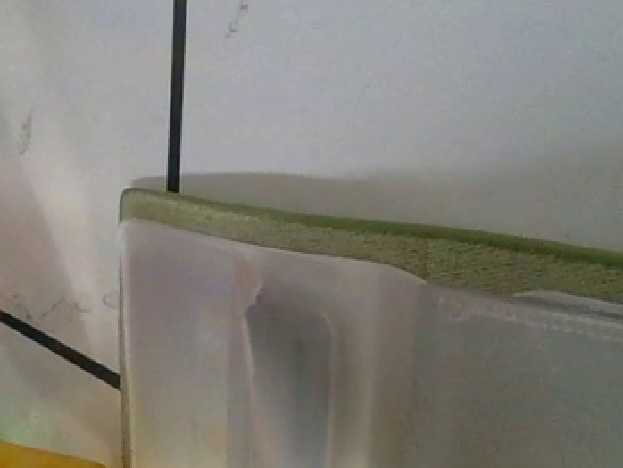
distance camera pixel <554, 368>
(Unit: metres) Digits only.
0.076
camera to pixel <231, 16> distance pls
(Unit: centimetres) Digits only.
12.1
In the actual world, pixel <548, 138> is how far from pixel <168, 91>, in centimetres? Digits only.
7.4
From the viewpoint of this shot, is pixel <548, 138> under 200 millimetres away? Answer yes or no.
Yes.
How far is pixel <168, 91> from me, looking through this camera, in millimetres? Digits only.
134
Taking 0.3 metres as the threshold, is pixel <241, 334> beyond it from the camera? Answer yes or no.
No.
